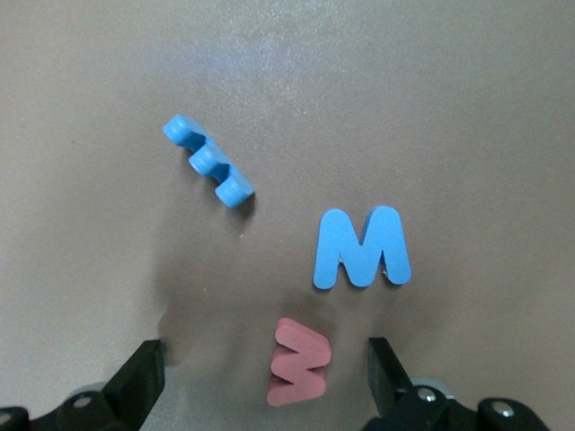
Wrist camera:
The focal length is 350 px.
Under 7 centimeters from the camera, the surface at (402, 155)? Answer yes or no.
No

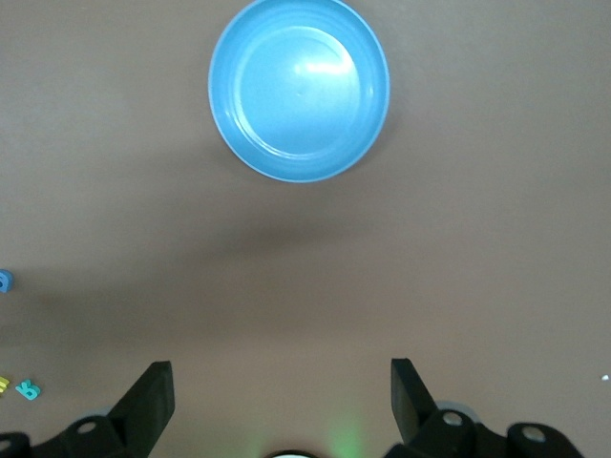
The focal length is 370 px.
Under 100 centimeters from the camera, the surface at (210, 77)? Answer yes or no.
Yes

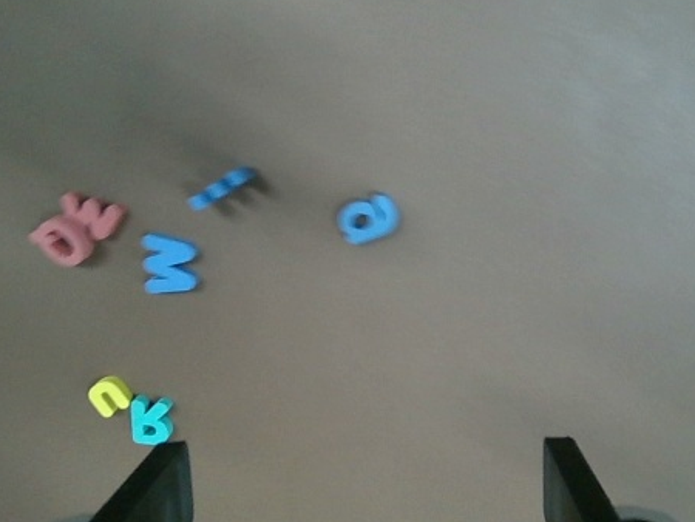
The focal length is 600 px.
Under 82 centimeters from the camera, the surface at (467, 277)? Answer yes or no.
Yes

